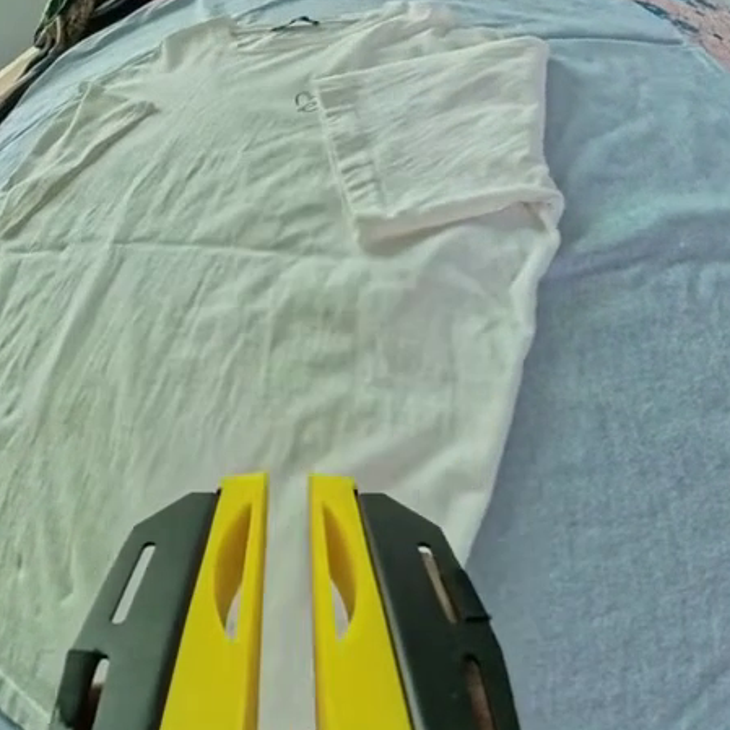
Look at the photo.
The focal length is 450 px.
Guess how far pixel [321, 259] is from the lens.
Looks like 330 mm.
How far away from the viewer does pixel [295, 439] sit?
267 mm.
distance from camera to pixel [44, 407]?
Maybe 320 mm.
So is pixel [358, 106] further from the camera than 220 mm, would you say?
Yes.
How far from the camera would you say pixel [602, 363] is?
264 mm or so.
